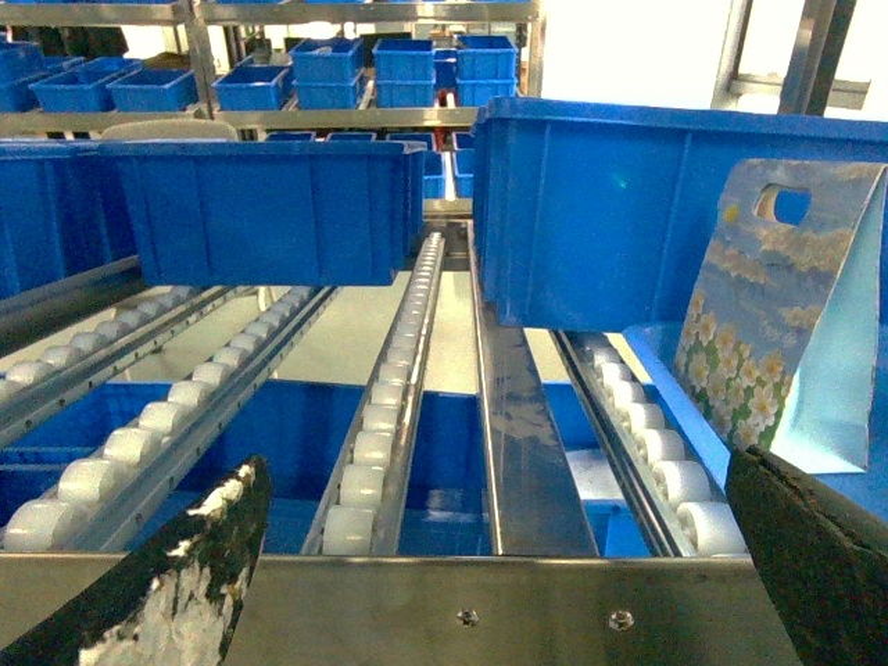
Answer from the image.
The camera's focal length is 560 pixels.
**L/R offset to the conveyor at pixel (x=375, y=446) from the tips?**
5.6 cm to the left.

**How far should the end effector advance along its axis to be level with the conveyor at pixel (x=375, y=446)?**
18.5 cm or so.

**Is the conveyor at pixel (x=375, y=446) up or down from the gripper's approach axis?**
You'd move down.

